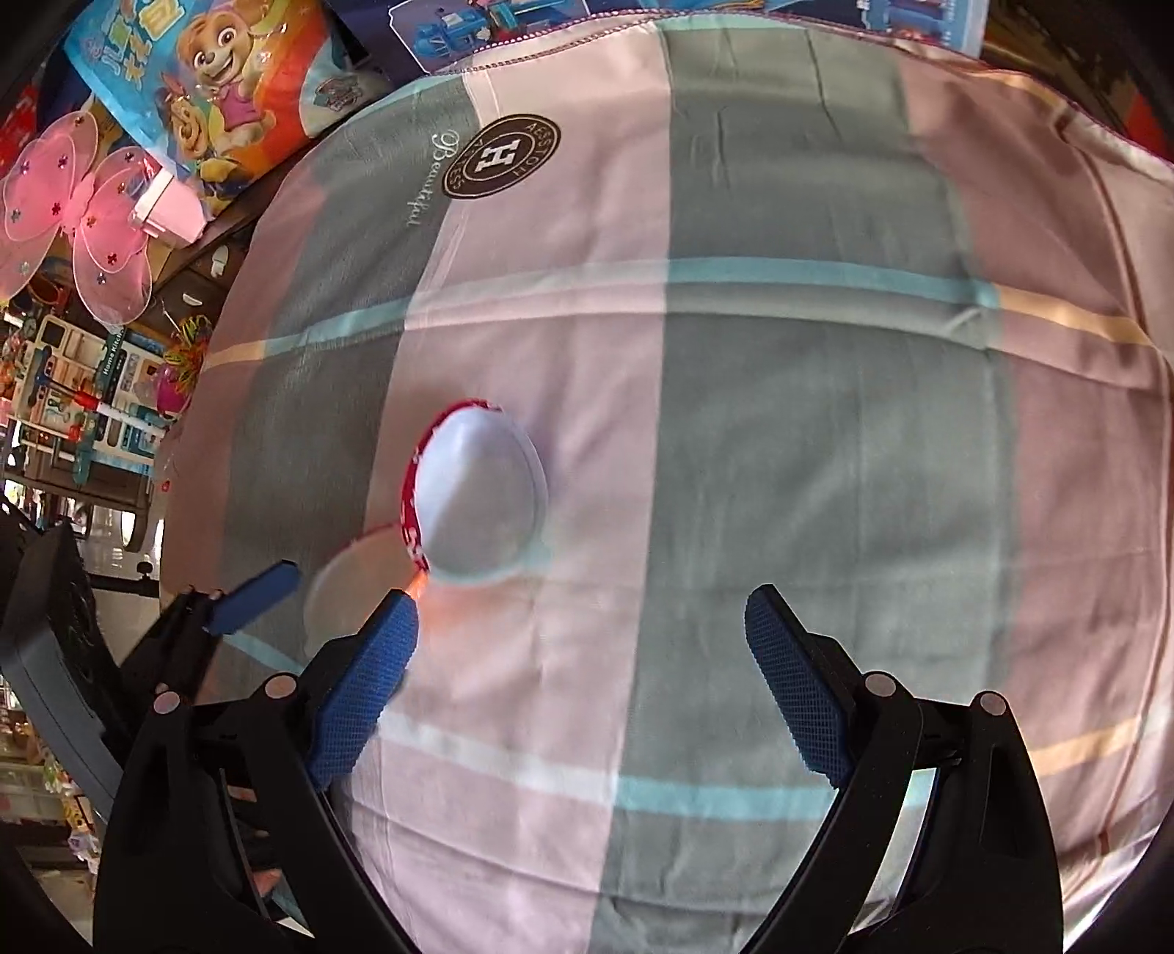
**Question:** Let me know whether the white shell at (478,505) exceeds 1 inch in width.
**Answer:** Yes

**Question:** Compute the depth of the white shell at (478,505) in camera coordinates.
**Answer:** 6.6 inches

**Question:** Tell me the distance from the camera to the orange shell at (417,585).
**Answer:** 6.8 inches

